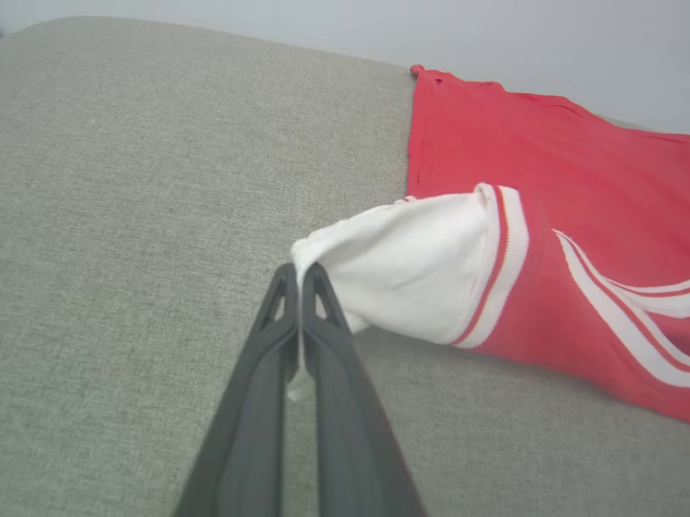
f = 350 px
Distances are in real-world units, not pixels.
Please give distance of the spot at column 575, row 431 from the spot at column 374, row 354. The distance is about 10.6 cm.
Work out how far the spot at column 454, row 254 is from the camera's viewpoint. Close to 13.5 cm.
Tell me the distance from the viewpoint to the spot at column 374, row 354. Approximately 17.6 cm.
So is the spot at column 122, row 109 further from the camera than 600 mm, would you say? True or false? false
